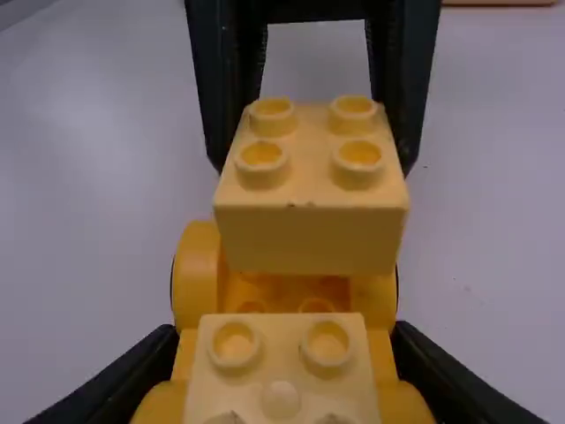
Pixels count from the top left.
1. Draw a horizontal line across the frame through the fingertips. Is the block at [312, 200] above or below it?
above
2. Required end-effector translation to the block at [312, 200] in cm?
0.4 cm right, 4.9 cm up, 1.6 cm back
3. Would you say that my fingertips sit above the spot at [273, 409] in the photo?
yes
